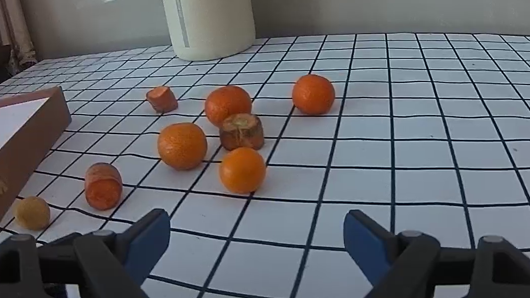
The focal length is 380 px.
the orange @ column 242, row 170 grasp width	0.032 m
